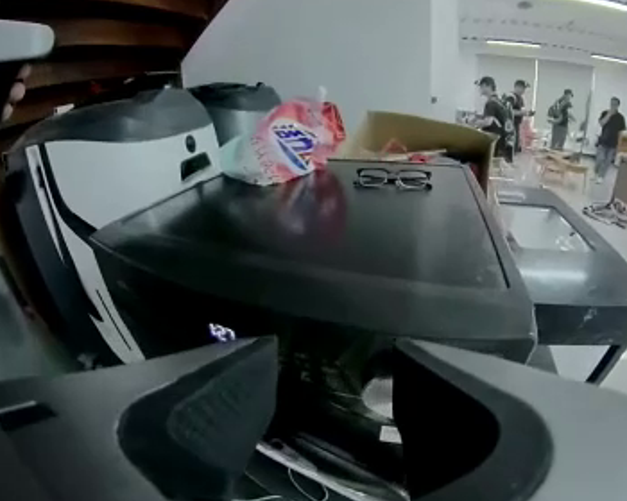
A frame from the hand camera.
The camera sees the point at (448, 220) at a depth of 34.7 centimeters.
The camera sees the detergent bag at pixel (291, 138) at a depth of 52.4 centimeters.
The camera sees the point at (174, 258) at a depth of 32.1 centimeters.
